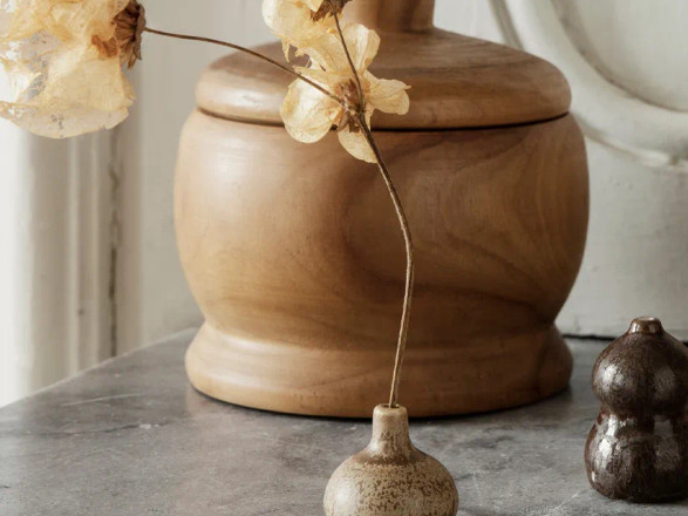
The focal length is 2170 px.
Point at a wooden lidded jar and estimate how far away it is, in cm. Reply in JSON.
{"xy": [344, 232], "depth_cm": 80.1}
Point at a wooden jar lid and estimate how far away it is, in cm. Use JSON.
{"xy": [409, 59], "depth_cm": 82.2}
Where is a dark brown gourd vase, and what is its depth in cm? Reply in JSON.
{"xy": [646, 419], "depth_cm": 75.3}
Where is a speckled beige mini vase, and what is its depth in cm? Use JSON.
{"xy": [390, 490], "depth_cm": 70.4}
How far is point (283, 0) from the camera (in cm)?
68.7
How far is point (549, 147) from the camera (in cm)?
83.8
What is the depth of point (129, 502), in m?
0.750
